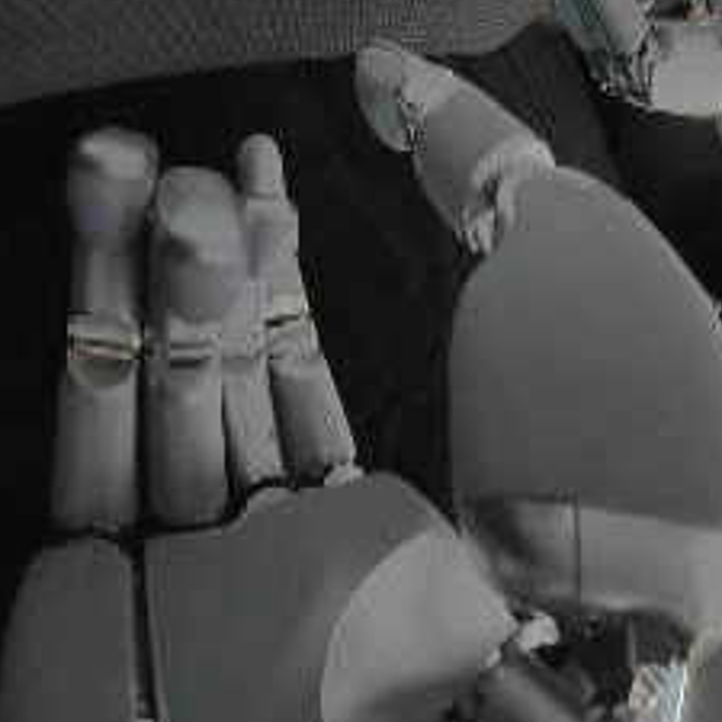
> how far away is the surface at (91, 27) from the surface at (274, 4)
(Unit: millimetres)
130 millimetres
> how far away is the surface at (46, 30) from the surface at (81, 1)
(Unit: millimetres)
23 millimetres
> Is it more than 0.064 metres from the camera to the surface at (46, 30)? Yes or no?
yes
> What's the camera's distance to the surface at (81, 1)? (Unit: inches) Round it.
6 inches
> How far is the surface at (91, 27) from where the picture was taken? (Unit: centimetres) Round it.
17 centimetres
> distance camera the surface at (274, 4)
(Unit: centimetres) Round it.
25 centimetres
